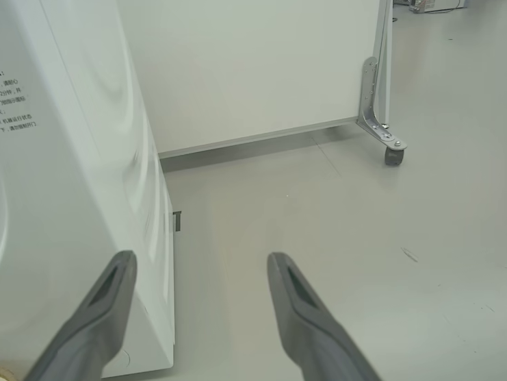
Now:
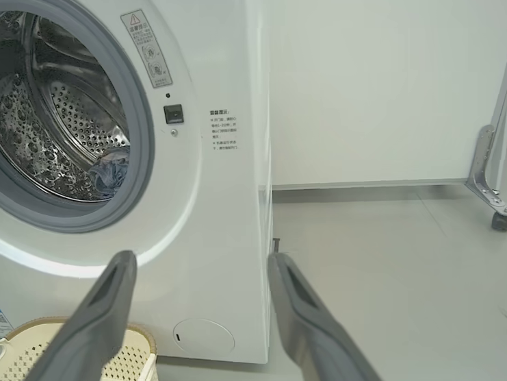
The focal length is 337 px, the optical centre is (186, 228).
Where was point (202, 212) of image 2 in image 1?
[24, 219]
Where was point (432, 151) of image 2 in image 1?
[321, 93]
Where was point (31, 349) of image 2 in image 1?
out of view
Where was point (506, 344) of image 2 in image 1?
[411, 285]
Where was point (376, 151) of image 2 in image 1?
[266, 99]
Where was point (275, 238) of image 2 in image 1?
[175, 211]
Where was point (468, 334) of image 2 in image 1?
[374, 282]
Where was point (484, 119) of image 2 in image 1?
[366, 53]
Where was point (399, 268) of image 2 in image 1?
[303, 222]
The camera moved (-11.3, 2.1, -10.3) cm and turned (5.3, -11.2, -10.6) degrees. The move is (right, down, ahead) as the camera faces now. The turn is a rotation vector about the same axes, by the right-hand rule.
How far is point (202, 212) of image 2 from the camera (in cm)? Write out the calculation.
In image 1: (24, 219)
Lens distortion: small
With the camera's turn undone = (24, 219) rotated by (-5.3, 11.2, 10.6) degrees = (100, 228)
Parallax in x = 100 − 202 = -102 px
Pixels from centre = 100 − 186 = -86 px
Depth = (focal length × move right − pixels from centre × move ahead) / parallax = (337 × (-11.3) − (-86) × (-10.3)) / (-102) = (-3808.1 − 885.8) / (-102) = -4693.9 / (-102) = 46.0 cm
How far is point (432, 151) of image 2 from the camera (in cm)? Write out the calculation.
In image 1: (321, 93)
Lens distortion: too large to triangulate
Depth ≈ 98.0 cm
